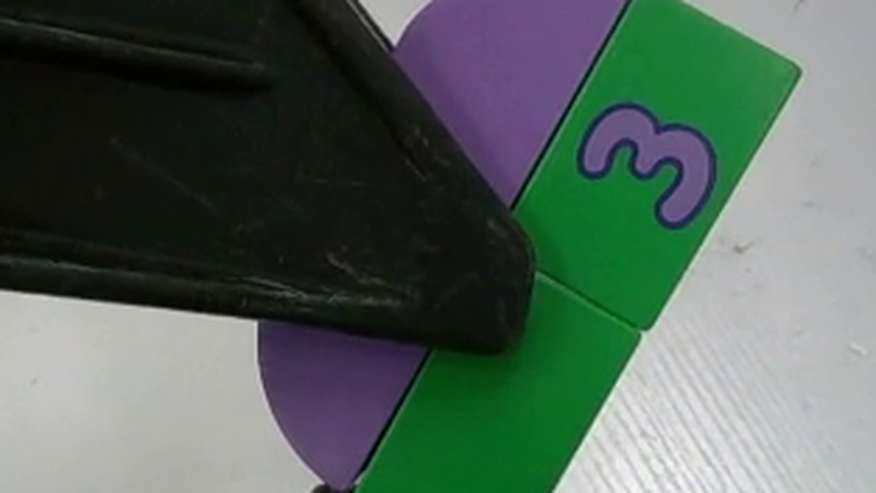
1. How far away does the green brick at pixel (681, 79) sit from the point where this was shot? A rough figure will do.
Looks like 11 cm.
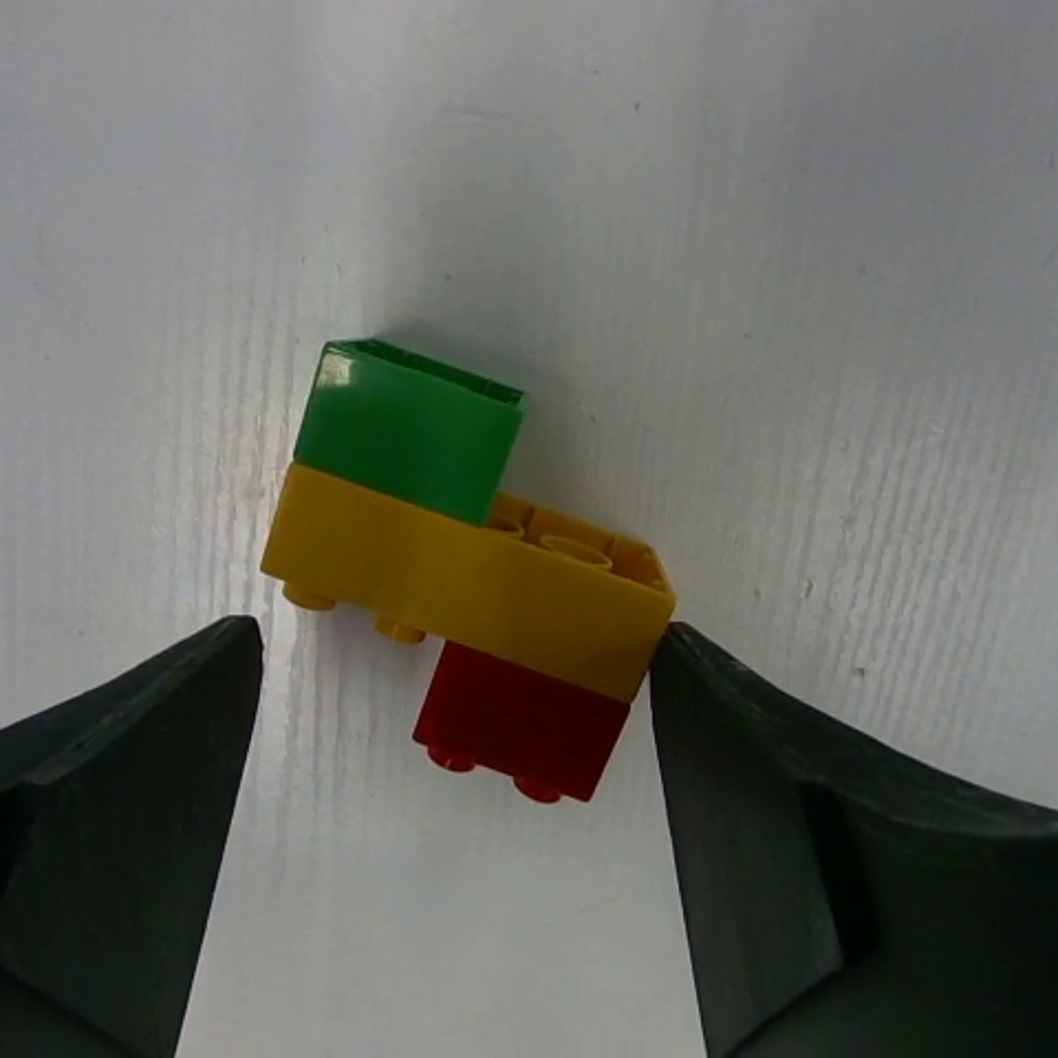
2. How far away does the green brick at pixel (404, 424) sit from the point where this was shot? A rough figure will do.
Looks like 13 cm.
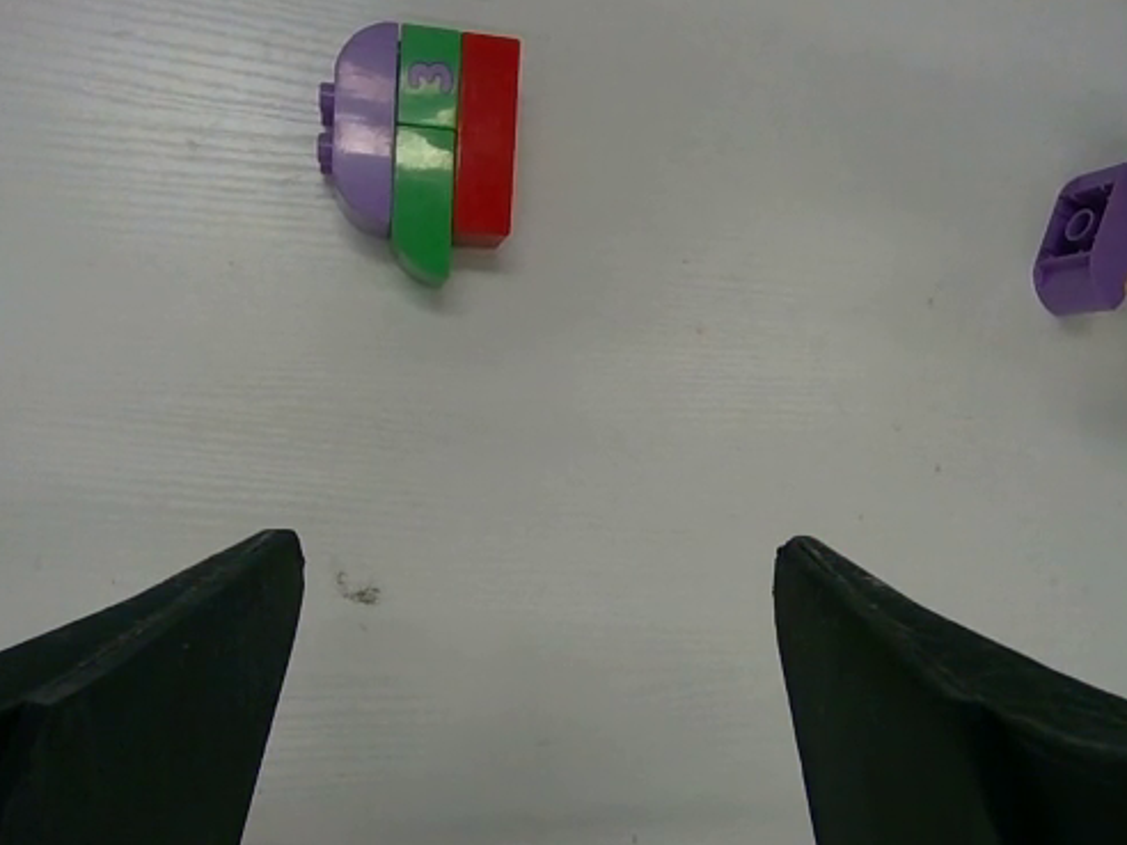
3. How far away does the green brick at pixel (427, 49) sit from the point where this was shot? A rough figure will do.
Looks like 28 cm.
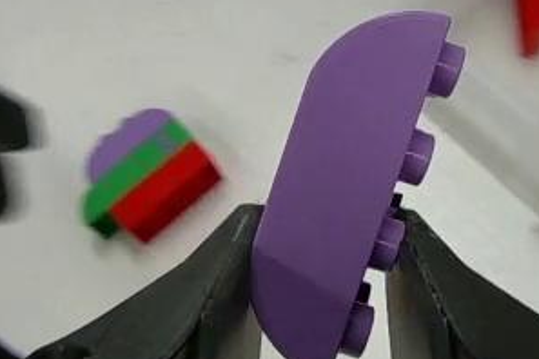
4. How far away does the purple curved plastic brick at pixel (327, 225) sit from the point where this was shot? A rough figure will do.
Looks like 12 cm.
